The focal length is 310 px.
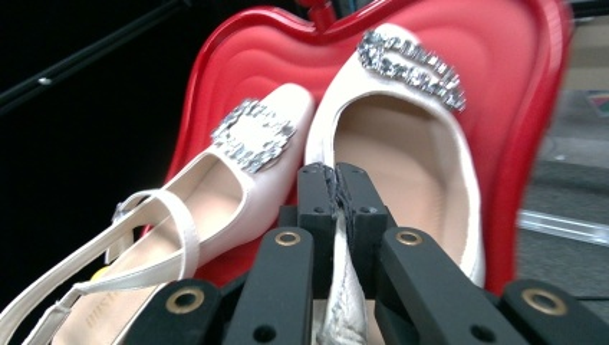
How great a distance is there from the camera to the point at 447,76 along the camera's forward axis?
0.551ft

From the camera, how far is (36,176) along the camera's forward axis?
2.874ft

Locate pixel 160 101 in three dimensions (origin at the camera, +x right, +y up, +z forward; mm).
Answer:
(-506, 255, 1099)

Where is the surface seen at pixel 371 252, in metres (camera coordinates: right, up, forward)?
(0.018, -0.021, 0.083)

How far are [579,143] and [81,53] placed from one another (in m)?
1.933

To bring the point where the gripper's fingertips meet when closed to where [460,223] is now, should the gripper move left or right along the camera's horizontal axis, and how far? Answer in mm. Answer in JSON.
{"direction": "right", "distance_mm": 64}

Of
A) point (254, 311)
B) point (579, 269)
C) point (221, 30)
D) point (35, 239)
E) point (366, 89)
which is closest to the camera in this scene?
point (254, 311)

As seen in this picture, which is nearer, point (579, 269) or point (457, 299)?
point (457, 299)

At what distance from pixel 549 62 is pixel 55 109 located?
1.106 meters

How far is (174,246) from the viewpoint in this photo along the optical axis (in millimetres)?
213

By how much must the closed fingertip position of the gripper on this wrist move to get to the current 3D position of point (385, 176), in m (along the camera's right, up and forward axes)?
(0.039, 0.007, 0.068)

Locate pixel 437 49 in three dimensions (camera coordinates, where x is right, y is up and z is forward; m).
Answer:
(0.082, 0.076, 0.190)

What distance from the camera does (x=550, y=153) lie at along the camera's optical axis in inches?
54.04

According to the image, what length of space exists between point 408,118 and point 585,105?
6.218 feet

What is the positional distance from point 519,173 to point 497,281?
0.173 feet

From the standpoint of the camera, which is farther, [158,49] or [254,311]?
[158,49]

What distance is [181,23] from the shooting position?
3.577 feet

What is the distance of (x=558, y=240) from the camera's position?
1100mm

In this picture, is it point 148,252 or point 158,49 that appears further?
point 158,49

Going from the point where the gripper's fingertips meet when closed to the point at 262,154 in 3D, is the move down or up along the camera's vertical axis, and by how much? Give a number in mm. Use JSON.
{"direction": "up", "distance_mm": 20}

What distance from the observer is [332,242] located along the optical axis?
8.3 centimetres

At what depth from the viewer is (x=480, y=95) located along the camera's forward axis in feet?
0.562

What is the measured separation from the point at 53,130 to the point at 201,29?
1.942 feet

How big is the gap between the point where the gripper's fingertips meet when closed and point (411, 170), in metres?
0.084

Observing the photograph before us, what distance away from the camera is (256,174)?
0.192 m

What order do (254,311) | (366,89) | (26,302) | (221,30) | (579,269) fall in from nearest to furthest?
(254,311)
(366,89)
(26,302)
(221,30)
(579,269)

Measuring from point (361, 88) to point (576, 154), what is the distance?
163.9cm
